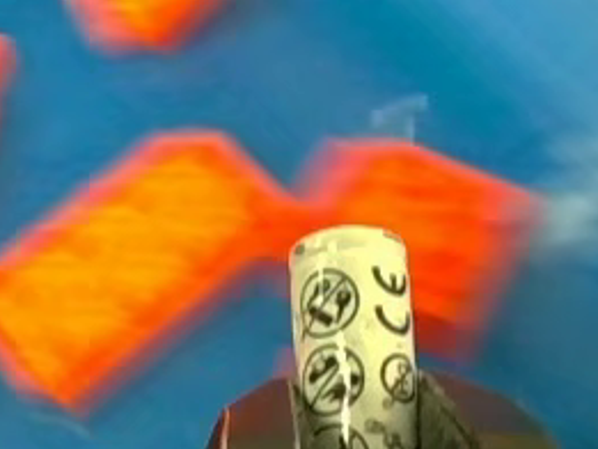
Relative to the camera, the spot at pixel (49,177) sits at a depth of 19.2 cm.
As far as I can tell, the spot at pixel (46,131) is 19.8 cm from the camera.
Taking depth into account, the spot at pixel (534,429) and the spot at pixel (175,44) are 14.9 cm apart.
Looking at the spot at pixel (534,429) and the spot at pixel (159,216), the camera sits closer to the spot at pixel (534,429).
From the camera, the spot at pixel (175,44) is more distant than the spot at pixel (415,163) by 3.1 cm.
